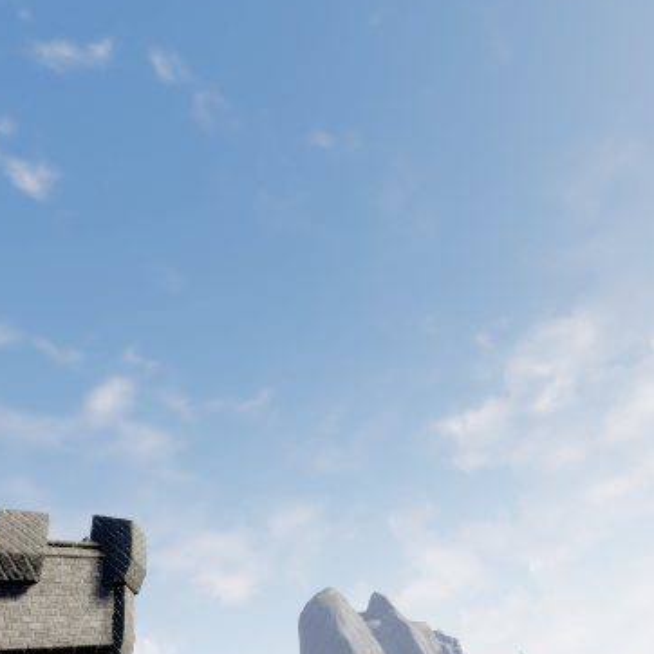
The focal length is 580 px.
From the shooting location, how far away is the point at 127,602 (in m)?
17.4

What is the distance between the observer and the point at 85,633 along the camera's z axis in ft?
53.4

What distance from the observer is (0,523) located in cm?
1618

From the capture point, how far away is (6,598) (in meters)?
15.6

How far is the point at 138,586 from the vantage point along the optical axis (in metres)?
18.3

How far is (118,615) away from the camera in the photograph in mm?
16990

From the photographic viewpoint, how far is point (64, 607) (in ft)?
53.6

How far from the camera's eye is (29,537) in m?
16.4

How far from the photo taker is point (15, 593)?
15842 millimetres
